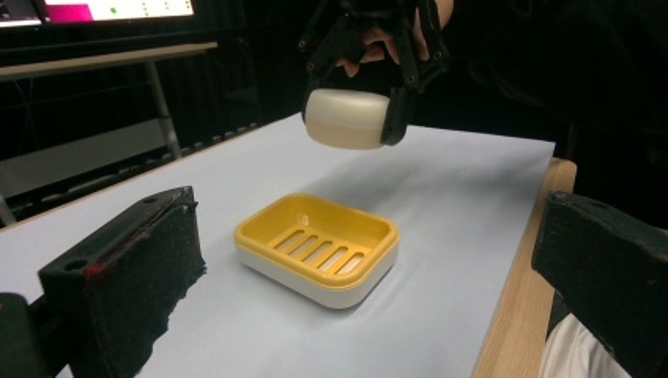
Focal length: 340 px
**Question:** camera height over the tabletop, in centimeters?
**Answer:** 20.0

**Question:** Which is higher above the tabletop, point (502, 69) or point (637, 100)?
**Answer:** point (502, 69)

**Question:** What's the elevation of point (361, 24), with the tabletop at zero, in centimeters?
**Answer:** 19.3

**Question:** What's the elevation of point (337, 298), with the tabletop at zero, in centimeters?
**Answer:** 1.7

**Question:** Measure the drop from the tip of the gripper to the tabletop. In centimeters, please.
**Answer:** 14.1

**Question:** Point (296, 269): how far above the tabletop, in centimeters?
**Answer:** 3.0

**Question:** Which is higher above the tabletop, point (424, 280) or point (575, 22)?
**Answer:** point (575, 22)

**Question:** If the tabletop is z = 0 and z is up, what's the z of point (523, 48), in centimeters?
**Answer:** 16.3

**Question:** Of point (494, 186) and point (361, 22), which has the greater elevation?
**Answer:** point (361, 22)

